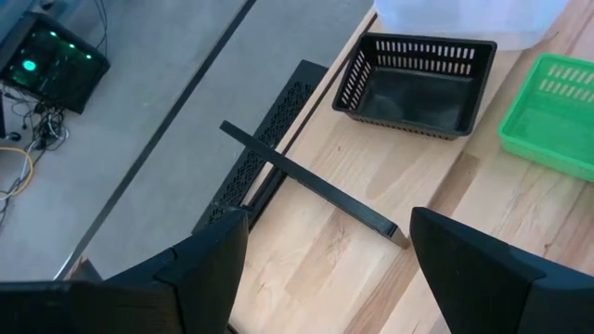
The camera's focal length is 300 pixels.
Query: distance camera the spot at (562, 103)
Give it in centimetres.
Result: 36.5
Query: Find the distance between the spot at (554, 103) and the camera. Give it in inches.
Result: 14.5
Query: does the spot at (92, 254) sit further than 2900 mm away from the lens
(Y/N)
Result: N
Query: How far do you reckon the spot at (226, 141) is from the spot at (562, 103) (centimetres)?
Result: 146.6
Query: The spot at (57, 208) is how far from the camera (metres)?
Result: 2.010
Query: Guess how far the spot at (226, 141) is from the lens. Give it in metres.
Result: 1.639
